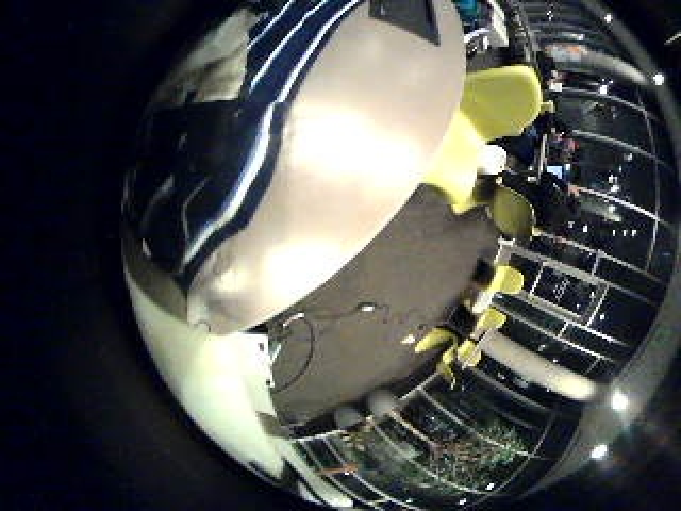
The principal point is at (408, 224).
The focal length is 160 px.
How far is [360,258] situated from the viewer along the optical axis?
1063 mm

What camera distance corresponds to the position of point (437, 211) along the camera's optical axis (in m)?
1.449

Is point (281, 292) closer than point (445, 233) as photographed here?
Yes

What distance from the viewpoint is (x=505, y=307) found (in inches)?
116.63

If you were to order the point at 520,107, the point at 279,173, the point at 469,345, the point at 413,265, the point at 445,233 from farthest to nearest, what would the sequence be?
the point at 469,345
the point at 445,233
the point at 413,265
the point at 520,107
the point at 279,173

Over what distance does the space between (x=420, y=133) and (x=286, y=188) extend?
17.8cm

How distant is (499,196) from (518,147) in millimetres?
956

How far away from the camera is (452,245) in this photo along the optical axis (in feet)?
5.861

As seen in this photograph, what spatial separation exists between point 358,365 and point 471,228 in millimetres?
2129

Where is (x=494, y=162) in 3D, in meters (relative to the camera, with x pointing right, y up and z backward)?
(0.744, 0.536, -1.224)

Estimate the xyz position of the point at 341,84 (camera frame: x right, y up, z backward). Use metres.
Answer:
(-0.068, 0.142, -0.120)

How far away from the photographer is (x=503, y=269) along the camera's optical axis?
230.5 centimetres

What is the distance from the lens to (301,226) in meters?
0.138

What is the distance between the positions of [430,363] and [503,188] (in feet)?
11.940

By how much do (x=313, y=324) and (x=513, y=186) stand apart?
6.386ft

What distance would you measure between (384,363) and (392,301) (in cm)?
109.9

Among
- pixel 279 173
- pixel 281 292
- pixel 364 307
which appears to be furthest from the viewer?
pixel 364 307

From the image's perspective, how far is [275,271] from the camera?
0.419 ft

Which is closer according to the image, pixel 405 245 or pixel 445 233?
pixel 405 245

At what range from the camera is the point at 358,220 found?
179mm

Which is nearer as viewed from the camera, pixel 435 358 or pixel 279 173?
pixel 279 173

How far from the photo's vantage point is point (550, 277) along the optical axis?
415.0cm

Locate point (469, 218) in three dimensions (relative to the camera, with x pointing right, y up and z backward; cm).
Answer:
(74.2, 8.3, -188.1)
